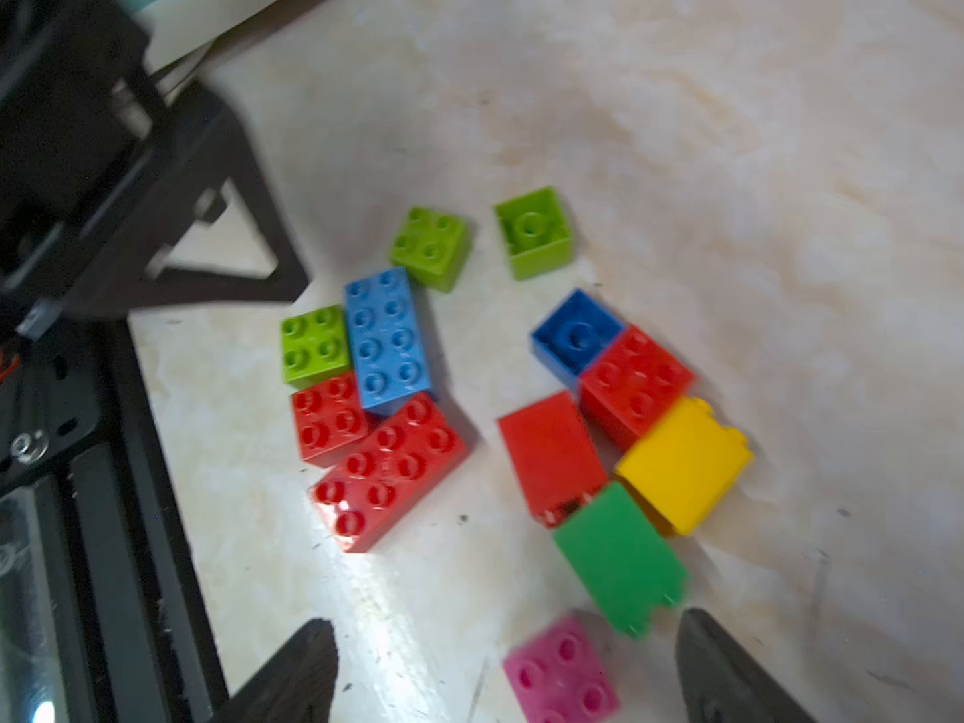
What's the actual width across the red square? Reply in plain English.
Somewhere near 30 millimeters.
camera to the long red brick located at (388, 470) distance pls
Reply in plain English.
Estimated at 193 millimeters.
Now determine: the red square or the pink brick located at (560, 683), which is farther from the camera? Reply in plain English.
Probably the red square.
